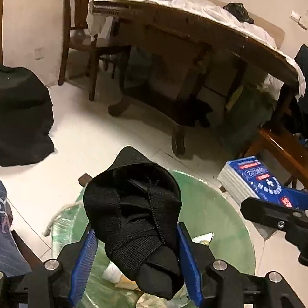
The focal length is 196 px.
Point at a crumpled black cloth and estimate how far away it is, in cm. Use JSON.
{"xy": [137, 212], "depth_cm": 10.3}
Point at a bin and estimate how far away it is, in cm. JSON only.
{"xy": [226, 215], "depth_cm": 27.3}
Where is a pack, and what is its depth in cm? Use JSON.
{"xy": [254, 183], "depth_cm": 13.8}
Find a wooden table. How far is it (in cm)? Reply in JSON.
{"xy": [200, 27], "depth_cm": 42.5}
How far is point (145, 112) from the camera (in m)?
1.34
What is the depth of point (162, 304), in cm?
25.3
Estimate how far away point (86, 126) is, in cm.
113.3
